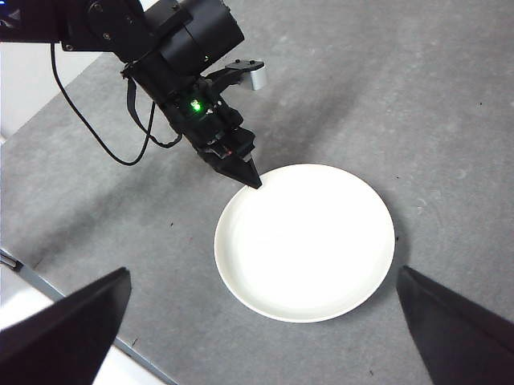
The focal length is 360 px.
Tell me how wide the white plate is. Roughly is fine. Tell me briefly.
Side to side, the width of the white plate is about 209 millimetres.
